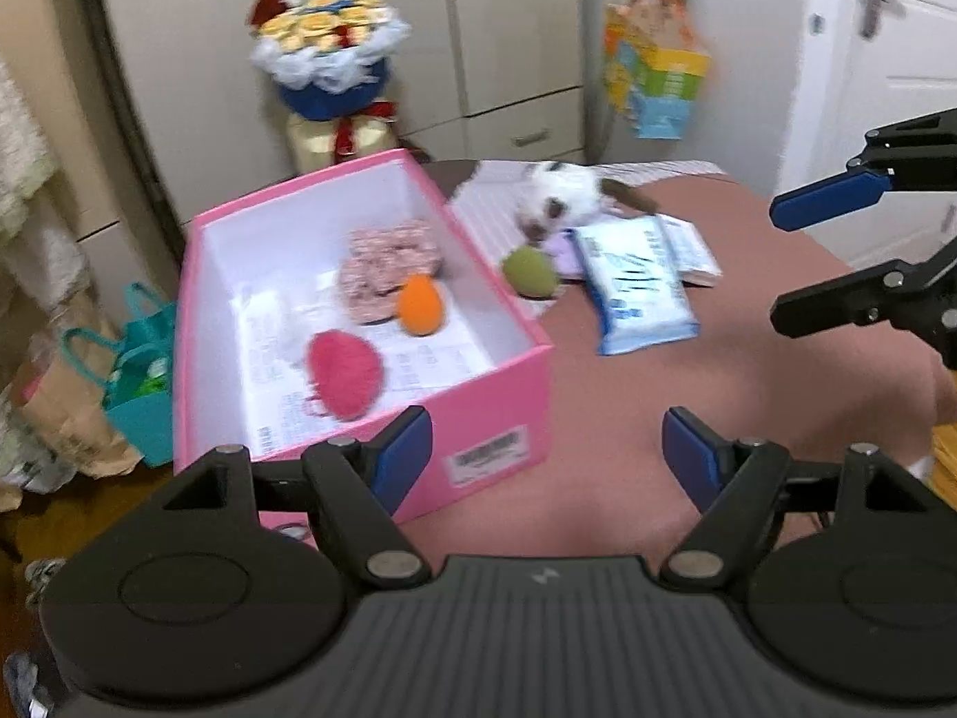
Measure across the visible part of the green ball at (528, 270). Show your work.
Physical span ≈ 5.1 cm
Edges: (513, 251), (550, 298)
Span in the image = √((550 − 513)² + (298 − 251)²) = 60 px
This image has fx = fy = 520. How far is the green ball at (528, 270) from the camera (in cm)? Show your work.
Distance from the camera = focal length × physical span / span in the image = 520 × 5.1 / 60 = 44.2 cm
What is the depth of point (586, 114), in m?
1.355
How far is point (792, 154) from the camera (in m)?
0.808
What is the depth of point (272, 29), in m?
0.643
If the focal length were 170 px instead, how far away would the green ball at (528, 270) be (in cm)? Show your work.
Distance from the camera = focal length × physical span / span in the image = 170 × 5.1 / 60 = 14.4 cm
